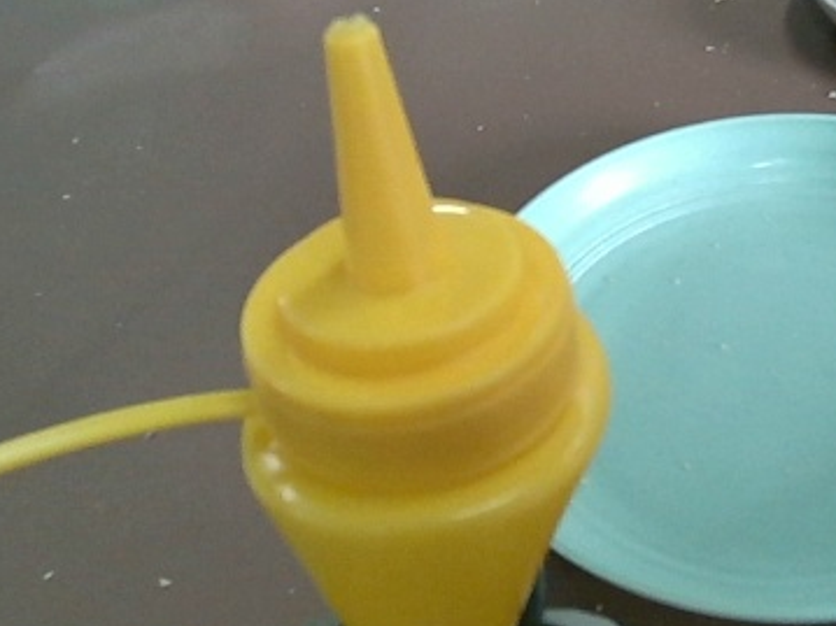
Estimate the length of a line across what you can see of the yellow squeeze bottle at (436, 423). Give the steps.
Physical size ≈ 3.5 cm
Opposite edges: (248, 367), (582, 467)
Size in the image = sqrt((582 - 248)^2 + (467 - 367)^2) = 349 px
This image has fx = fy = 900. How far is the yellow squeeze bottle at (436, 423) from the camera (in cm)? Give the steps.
Depth = focal length * physical size / size in the image = 900 * 3.5 / 349 = 9.0 cm
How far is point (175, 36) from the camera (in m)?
0.581
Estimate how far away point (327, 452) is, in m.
0.087
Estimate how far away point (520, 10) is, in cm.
51.1
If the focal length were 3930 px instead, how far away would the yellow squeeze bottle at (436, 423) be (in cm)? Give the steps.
Depth = focal length * physical size / size in the image = 3930 * 3.5 / 349 = 39.4 cm
